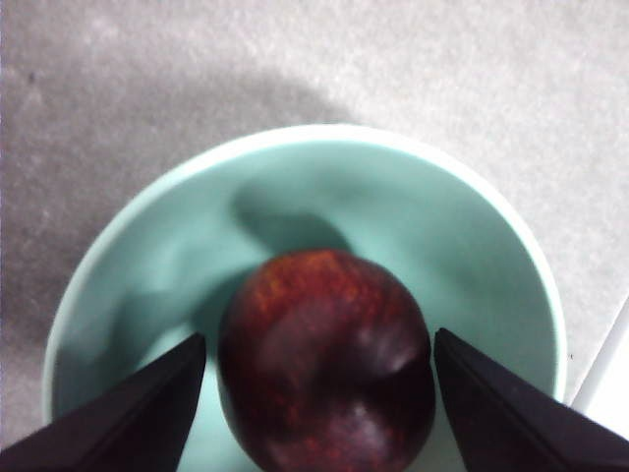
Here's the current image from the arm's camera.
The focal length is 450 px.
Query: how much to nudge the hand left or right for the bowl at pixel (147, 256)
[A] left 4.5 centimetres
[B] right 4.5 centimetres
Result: A
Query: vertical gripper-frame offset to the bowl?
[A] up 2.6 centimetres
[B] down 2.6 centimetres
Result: A
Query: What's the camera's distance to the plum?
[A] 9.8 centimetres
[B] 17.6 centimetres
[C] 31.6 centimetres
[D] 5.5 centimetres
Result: A
